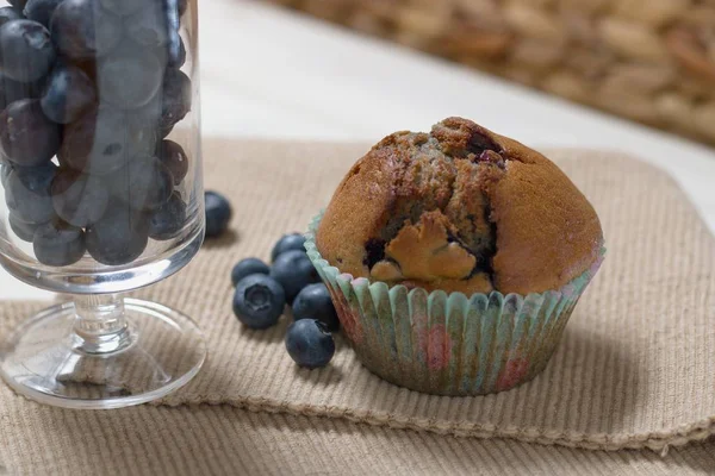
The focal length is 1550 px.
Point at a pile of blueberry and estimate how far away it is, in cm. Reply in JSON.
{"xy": [292, 292], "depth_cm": 41.1}
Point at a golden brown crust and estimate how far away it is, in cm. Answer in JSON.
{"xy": [459, 215], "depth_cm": 36.3}
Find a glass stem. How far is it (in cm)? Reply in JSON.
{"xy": [100, 324], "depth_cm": 39.4}
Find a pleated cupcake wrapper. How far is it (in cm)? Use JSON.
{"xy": [448, 330], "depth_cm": 36.9}
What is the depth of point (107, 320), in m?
0.394
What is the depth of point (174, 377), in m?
0.383
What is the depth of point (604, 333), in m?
0.403
